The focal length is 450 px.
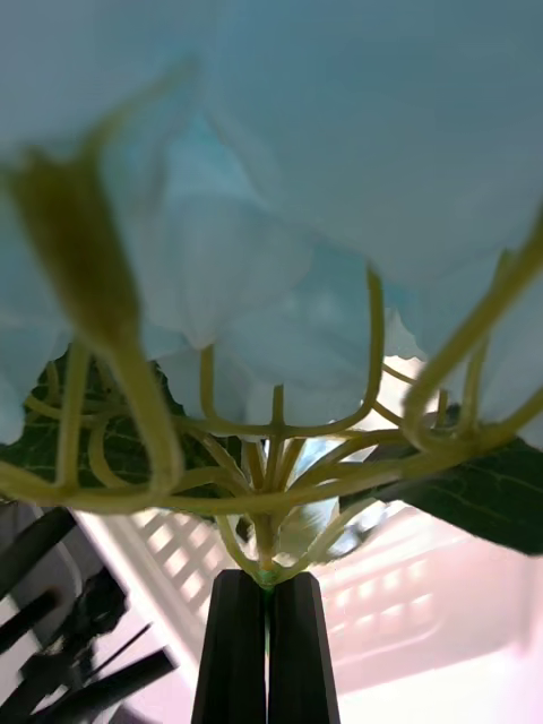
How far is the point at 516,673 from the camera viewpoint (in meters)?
0.388

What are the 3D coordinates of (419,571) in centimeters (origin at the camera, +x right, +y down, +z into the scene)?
(12.4, 17.3, 36.3)

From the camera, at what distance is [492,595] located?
355mm

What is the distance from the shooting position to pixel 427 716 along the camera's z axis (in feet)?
1.393

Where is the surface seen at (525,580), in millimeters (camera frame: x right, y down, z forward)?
(209, 178, 357)

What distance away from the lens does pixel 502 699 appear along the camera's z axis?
1.303ft

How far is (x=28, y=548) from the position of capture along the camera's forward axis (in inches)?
22.50

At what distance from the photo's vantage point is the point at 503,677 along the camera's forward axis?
1.287 ft

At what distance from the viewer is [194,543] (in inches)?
16.02

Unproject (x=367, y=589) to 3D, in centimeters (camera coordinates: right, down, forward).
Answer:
(8.4, 19.5, 37.6)

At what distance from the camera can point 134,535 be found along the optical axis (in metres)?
0.363

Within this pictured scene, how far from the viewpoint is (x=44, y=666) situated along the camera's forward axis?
497 mm
